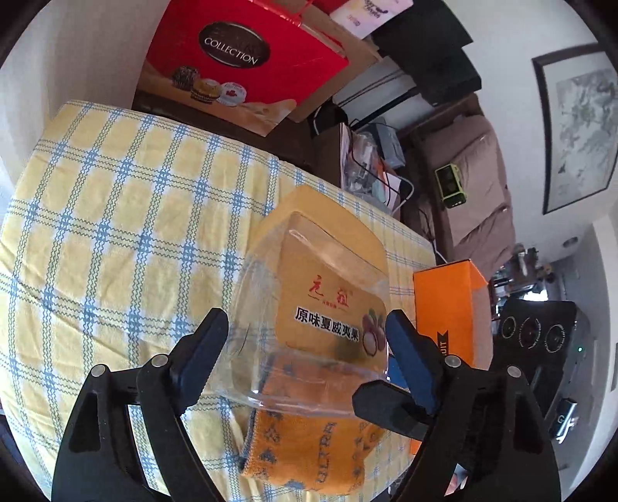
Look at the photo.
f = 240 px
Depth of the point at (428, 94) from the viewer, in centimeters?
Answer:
56.9
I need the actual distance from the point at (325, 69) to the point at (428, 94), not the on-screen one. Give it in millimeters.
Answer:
494
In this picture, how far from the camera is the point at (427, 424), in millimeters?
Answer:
62
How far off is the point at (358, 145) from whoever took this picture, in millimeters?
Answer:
580
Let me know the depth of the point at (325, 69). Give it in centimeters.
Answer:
29.9
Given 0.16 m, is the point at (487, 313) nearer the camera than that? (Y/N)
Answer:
N
